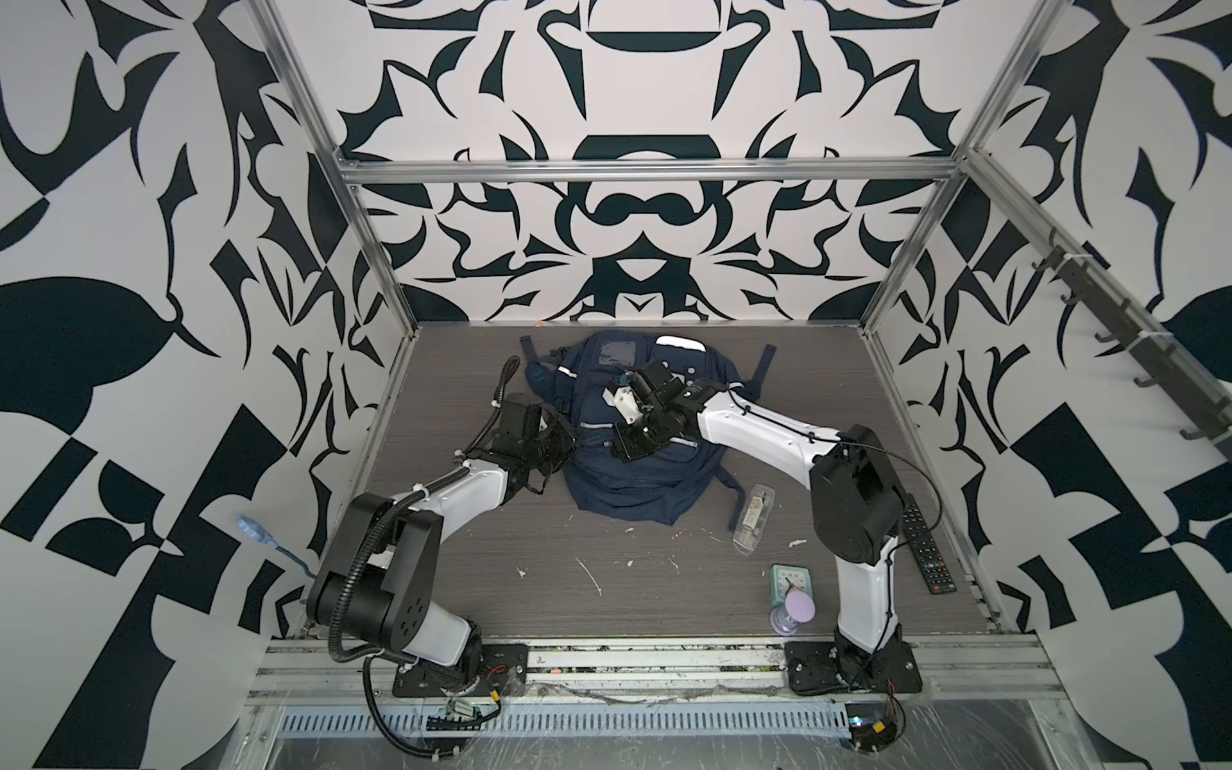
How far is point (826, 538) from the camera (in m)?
0.556
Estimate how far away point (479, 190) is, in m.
1.003
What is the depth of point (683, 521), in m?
0.910
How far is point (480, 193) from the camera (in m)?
1.013
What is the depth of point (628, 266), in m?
1.163
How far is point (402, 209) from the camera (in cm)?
104.6
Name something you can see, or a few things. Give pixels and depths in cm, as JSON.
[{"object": "small green square clock", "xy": [785, 579], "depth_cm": 82.7}]
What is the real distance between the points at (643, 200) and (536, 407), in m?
0.543
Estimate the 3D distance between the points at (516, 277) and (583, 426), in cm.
44.9
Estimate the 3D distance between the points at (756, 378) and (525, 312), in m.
0.600
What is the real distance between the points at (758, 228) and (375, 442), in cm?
97.9
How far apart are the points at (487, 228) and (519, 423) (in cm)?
55.3
